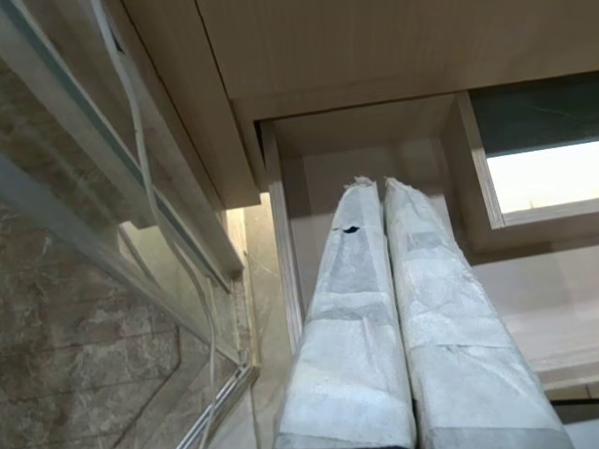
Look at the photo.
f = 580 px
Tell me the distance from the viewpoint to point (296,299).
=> The camera is 0.716 m from point (296,299).
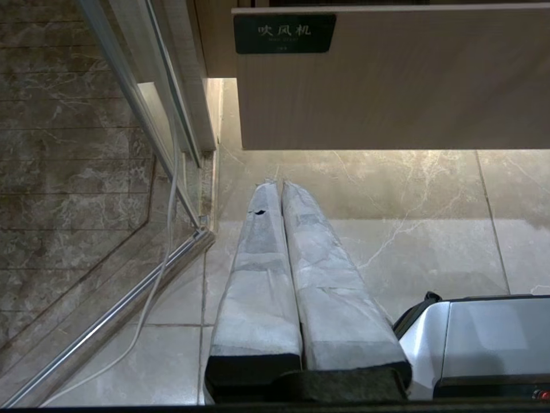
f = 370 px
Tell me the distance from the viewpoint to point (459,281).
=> The camera is 0.740 m from point (459,281).
